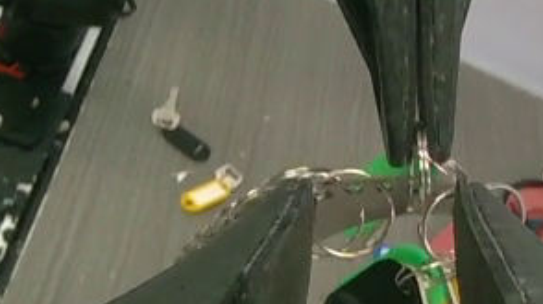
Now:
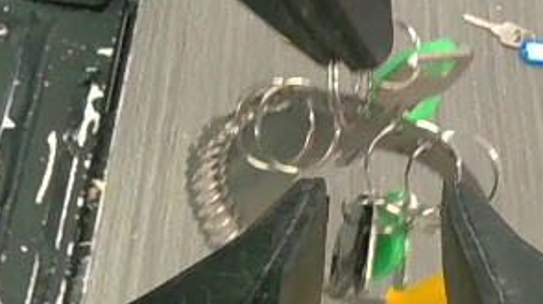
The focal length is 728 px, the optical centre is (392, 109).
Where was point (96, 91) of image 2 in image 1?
[9, 222]
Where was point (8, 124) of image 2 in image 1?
out of view
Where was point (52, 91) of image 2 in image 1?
out of view
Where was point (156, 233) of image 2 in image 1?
out of view
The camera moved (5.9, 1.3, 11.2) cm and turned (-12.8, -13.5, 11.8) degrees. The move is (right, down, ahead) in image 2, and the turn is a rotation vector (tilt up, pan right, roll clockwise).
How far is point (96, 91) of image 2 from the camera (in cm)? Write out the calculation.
Same point in image 1: (9, 222)
Lens distortion: small
Without the rotation = (9, 222) rotated by (12.8, 13.5, -11.8) degrees = (223, 108)
Parallax in x = 223 - 96 = 127 px
Pixels from centre = 223 - 392 = -169 px
Depth = (focal length * move right - pixels from centre * move ahead) / parallax = (728 * 5.9 - (-169) * 11.2) / 127 = (4295.2 - (-1892.8)) / 127 = 6188 / 127 = 48.7 cm
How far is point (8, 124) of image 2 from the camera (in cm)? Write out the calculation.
Same point in image 1: out of view, so can't triangulate
Depth by eye: about 47.0 cm
